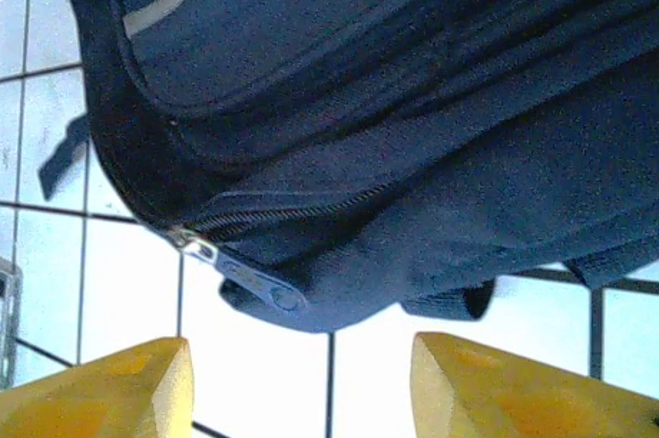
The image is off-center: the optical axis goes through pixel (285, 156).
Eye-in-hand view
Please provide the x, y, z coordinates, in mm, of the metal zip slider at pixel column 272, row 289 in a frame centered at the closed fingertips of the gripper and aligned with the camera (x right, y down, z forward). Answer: (-6, 4, 69)
